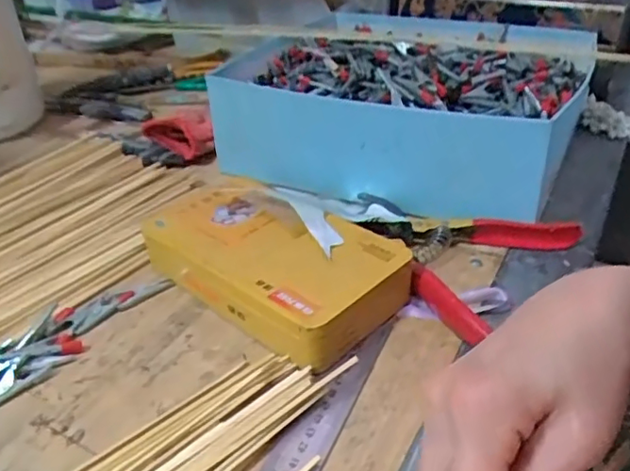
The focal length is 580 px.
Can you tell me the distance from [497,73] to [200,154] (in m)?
0.316

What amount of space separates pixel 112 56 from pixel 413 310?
754mm

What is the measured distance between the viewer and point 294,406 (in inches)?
12.51

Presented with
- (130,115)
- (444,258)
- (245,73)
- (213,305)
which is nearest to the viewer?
(213,305)

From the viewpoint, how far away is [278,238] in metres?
0.415

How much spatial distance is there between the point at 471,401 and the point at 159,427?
0.599 feet

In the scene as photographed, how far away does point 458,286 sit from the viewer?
41.8cm

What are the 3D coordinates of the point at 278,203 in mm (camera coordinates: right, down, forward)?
(-27, -24, 435)

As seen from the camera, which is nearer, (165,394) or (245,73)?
(165,394)

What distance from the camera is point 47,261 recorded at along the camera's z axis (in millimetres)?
456

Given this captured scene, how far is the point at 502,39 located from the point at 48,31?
80.2 centimetres

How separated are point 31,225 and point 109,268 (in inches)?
4.04

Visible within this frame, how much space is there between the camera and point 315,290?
1.171 ft

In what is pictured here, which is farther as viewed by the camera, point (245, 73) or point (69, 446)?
point (245, 73)

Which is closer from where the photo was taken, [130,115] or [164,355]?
[164,355]

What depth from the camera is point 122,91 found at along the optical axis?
77.3 cm

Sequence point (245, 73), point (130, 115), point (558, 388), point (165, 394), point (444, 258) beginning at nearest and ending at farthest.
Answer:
point (558, 388) → point (165, 394) → point (444, 258) → point (245, 73) → point (130, 115)

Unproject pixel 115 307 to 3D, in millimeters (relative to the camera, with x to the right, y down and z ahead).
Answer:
(-140, 51, 407)

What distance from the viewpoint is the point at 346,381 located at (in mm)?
348

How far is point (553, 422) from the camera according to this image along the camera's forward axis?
0.220m

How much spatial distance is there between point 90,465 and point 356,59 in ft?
1.600

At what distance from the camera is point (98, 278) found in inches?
17.21

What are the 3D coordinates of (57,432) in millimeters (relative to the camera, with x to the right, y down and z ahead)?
(-145, 111, 326)
